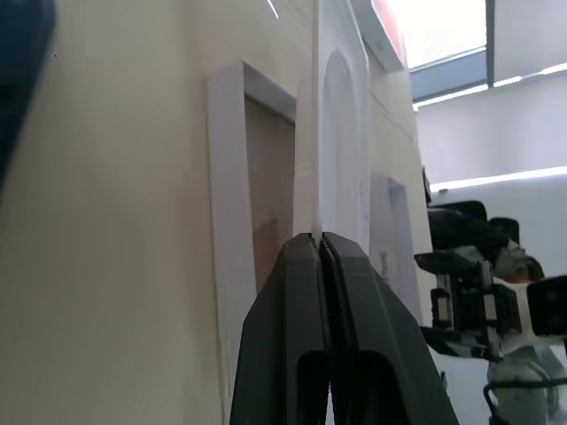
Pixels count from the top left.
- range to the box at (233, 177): 6.4 in
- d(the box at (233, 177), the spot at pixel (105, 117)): 2.3 in
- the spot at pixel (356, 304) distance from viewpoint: 2.6 in
